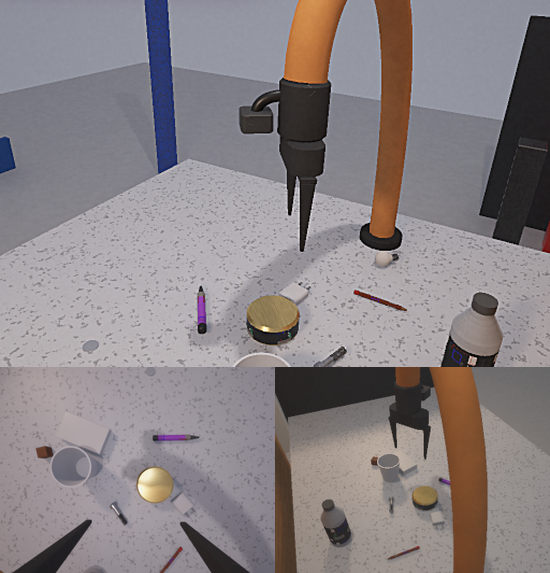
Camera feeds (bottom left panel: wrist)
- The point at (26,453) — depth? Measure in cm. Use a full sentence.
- Measured from the camera, the point at (26,453) is 35.3cm away.
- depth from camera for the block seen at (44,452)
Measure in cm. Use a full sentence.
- Relative to the camera, the block seen at (44,452) sits at a depth of 32.8cm.
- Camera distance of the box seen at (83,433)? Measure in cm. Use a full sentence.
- In this image, the depth of the box seen at (83,433) is roughly 32.8cm.
